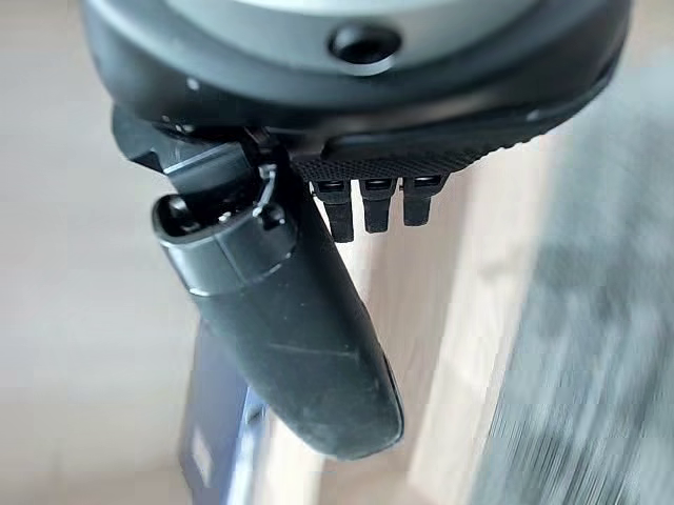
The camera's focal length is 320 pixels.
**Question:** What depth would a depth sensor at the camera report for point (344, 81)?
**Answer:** 1.7 in

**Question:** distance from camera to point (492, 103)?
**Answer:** 1.9 in

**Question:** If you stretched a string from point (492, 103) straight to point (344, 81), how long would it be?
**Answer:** 0.9 in

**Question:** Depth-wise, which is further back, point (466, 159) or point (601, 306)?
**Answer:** Point (601, 306)

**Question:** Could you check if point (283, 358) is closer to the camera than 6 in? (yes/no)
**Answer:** Yes

